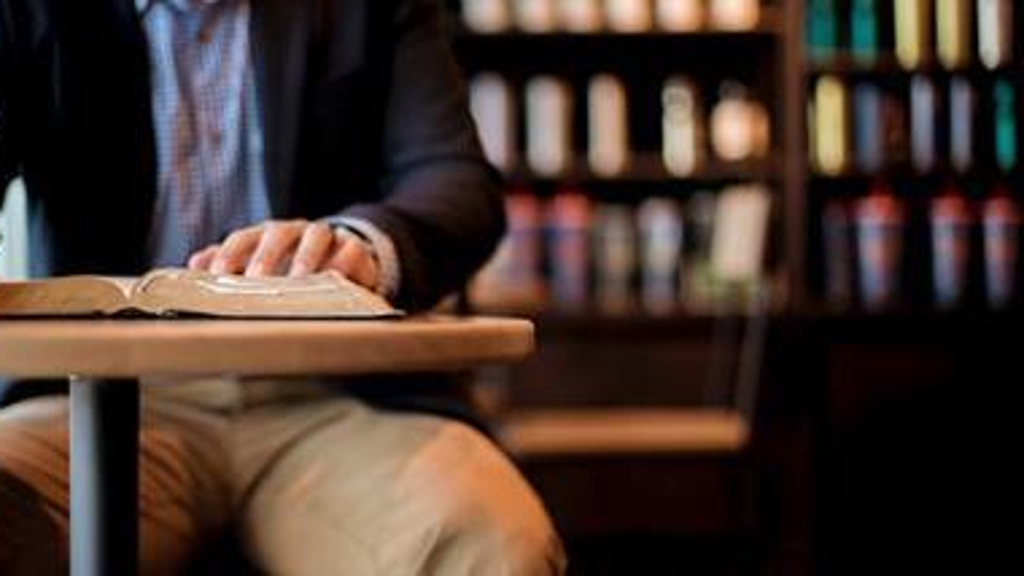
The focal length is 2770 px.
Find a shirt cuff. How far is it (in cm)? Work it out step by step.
Pixel: (381, 251)
Endpoints: (348, 216), (397, 294)
Size in the image = sqrt((397 - 348)^2 + (294 - 216)^2) = 92 px
Real size: about 6.9 cm
Depth = focal length * real size / size in the image = 2770 * 6.9 / 92 = 207.8 cm
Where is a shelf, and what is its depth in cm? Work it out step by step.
Pixel: (615, 52)
Endpoints: (456, 52), (777, 49)
Size in the image = sqrt((777 - 456)^2 + (52 - 49)^2) = 321 px
Real size: about 57.6 cm
Depth = focal length * real size / size in the image = 2770 * 57.6 / 321 = 497.0 cm
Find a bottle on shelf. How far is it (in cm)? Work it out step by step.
Pixel: (879, 248)
Endpoints: (879, 181), (879, 308)
Size in the image = 308 - 181 = 127 px
Real size: about 22.3 cm
Depth = focal length * real size / size in the image = 2770 * 22.3 / 127 = 486.4 cm
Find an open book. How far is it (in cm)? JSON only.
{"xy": [184, 297], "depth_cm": 188.6}
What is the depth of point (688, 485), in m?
4.449
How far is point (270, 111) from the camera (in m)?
2.323
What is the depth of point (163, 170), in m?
2.304
